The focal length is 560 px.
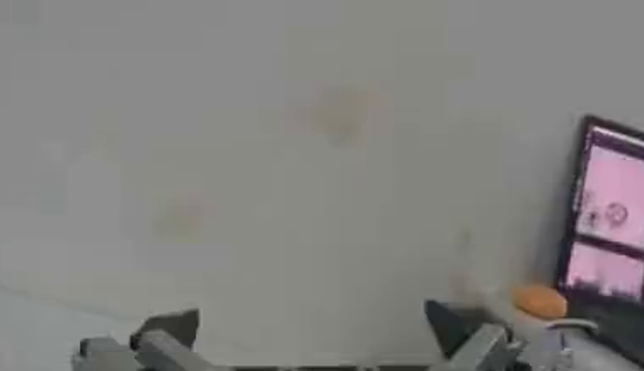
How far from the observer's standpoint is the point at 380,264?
2.351ft

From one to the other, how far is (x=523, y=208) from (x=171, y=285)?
18.21 inches

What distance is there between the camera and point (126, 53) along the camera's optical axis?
0.637m

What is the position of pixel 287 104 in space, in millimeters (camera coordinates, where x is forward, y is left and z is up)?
(673, 43, 98)

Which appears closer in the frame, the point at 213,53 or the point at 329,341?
the point at 213,53

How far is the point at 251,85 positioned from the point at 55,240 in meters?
0.302

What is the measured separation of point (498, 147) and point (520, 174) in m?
0.047

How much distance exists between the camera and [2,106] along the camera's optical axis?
624 millimetres

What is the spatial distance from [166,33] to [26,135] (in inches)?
8.03

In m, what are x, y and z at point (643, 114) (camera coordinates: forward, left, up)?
(0.752, -0.422, 0.093)

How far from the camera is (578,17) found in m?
0.719

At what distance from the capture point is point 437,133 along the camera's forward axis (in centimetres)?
70.7

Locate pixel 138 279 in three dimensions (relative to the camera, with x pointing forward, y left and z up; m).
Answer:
(0.673, 0.226, -0.117)

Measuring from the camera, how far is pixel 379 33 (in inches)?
26.75

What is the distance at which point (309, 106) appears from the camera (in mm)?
678

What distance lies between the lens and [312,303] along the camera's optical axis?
71.0cm

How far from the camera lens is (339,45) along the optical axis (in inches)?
26.52

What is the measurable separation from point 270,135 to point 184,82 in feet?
0.391

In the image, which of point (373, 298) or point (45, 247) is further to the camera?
point (373, 298)

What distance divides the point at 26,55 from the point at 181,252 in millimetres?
294
